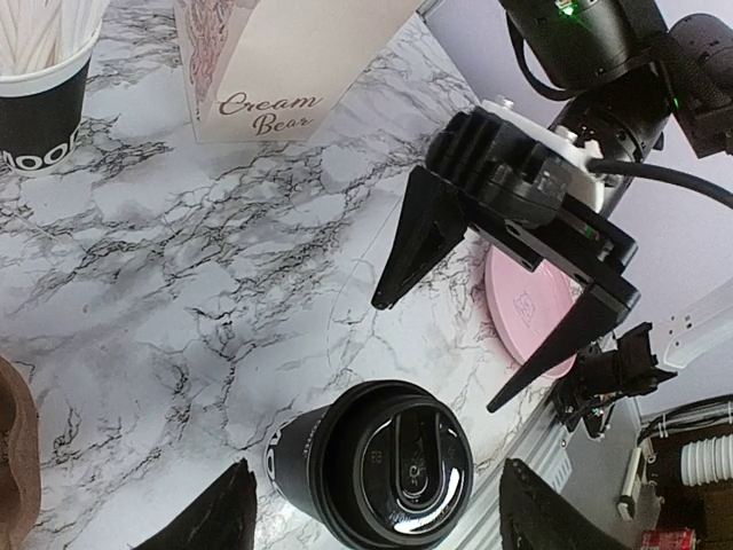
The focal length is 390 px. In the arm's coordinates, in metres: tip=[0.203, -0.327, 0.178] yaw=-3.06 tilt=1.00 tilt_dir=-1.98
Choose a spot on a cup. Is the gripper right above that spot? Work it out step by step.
Cup: at (375, 464)
Where the gripper would land: (222, 452)
Offset right in the picture ≈ 0.034 m
Offset up in the picture ≈ 0.002 m
Picture right, in the arm's axes = (cos(yaw), sin(yaw)) = (cos(-3.06), sin(-3.06)) = (-0.997, -0.082)
Picture up, in the arm's axes = (-sin(yaw), cos(yaw)) = (0.082, -0.997)
Move = offset right × picture right + offset up × picture up = 0.034 × (-0.997, -0.082) + 0.002 × (0.082, -0.997) = (-0.034, -0.005) m
Goal = tip + move = (0.203, -0.327) + (-0.034, -0.005) = (0.169, -0.332) m
Distance to move = √((-0.034)² + (-0.005)²) = 0.034 m
Lined up (within 0.02 m)? 0.034 ≥ 0.02, so no
